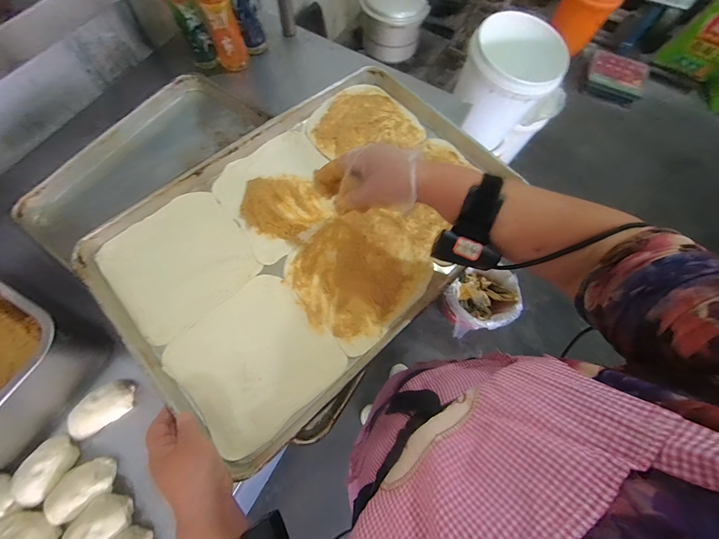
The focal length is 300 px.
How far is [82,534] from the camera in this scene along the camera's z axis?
42.2 centimetres

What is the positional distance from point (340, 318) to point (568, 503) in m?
0.302

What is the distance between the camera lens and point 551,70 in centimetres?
101.1

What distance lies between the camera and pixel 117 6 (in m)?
0.706

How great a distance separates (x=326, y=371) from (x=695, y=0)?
2815 millimetres

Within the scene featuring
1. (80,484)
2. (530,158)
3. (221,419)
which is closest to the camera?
(221,419)

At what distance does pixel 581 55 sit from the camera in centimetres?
183.6

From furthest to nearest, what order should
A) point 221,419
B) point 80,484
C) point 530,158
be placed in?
point 530,158, point 80,484, point 221,419

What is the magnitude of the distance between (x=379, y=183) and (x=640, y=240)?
0.244m

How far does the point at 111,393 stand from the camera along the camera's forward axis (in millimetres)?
491

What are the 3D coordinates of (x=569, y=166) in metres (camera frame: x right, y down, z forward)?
(1.169, -0.576, 1.693)

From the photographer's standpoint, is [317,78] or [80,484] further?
[317,78]

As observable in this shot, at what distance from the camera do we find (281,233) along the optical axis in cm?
46.8

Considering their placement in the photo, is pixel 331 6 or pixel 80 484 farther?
pixel 331 6

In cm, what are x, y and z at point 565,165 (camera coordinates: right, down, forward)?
(114.2, -57.8, 168.5)

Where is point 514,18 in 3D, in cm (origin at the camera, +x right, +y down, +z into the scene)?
(50.2, -81.2, 98.2)

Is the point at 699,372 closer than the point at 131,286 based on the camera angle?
Yes

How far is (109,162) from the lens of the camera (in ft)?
1.791

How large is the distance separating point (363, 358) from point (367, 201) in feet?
0.656

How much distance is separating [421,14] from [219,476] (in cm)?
160.7

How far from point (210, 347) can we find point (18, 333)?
1.022 ft

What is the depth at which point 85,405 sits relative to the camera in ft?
1.557

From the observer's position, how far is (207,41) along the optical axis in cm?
72.9
